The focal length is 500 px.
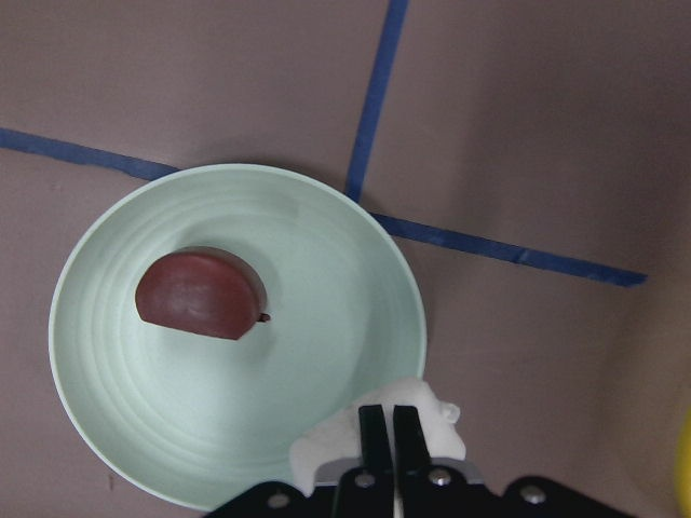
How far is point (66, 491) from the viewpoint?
0.34 m

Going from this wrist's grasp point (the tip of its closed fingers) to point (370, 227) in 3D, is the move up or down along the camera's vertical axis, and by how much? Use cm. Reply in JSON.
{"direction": "up", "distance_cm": 7.6}

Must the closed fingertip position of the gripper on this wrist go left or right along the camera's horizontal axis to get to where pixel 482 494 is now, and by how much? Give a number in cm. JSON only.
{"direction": "right", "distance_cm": 1.7}

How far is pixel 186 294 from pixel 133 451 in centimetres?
10.3

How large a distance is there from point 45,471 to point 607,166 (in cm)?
41.7

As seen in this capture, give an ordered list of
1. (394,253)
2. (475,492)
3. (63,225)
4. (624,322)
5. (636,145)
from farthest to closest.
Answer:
1. (624,322)
2. (636,145)
3. (63,225)
4. (394,253)
5. (475,492)

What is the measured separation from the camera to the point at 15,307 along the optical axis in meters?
0.30

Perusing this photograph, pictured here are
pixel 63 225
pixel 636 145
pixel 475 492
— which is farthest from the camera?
pixel 636 145

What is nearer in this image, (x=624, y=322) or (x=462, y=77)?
(x=462, y=77)

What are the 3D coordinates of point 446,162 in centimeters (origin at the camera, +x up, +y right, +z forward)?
(6.1, 6.1, 31.1)

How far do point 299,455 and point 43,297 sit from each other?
22.1 cm

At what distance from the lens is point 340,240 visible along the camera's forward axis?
0.952 feet

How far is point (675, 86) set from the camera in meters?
0.31

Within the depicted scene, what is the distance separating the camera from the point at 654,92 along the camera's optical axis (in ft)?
1.03

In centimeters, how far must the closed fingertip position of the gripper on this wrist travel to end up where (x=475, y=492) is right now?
5.2

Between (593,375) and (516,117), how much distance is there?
0.605ft

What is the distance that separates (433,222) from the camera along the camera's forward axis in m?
0.32

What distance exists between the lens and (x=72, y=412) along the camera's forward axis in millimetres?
275

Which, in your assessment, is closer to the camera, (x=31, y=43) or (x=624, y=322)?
(x=31, y=43)

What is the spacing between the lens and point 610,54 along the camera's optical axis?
307mm

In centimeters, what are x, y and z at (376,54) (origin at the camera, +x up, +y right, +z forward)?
(12.2, 1.6, 29.6)

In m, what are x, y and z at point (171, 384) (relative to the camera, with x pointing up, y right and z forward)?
(-0.078, -0.112, 0.316)

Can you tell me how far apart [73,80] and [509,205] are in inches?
10.66

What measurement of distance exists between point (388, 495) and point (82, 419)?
23.4cm

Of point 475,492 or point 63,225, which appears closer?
point 475,492

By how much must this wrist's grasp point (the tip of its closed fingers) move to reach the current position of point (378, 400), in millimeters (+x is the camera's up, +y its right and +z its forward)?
(10, -2, 9)

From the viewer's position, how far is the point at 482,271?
12.85 inches
